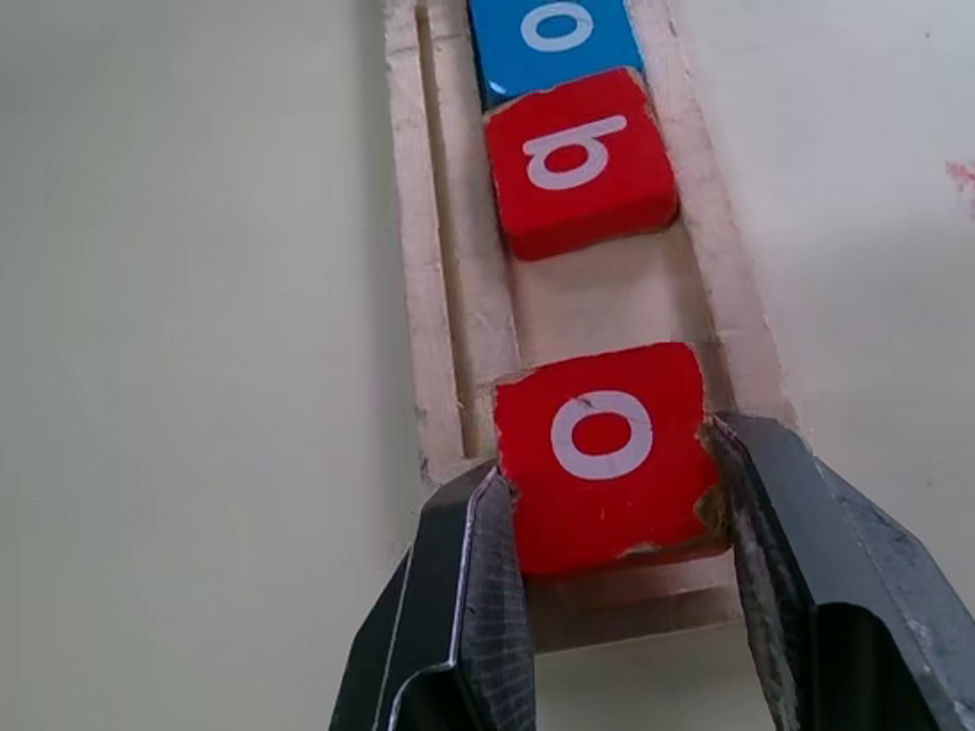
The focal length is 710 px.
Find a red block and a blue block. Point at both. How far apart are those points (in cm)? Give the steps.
Red block: at (581, 168), depth ~ 12.8 cm
Blue block: at (533, 43), depth ~ 13.9 cm
Difference across the image ~ 3.0 cm
Depth difference = 13.9 - 12.8 = 1.1 cm
Total distance = sqrt(difference across the image**2 + depth difference**2) = sqrt(3.0**2 + 1.1**2) = 3.2 cm
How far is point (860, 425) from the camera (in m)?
0.121
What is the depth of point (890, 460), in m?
0.118
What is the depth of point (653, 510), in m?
0.095
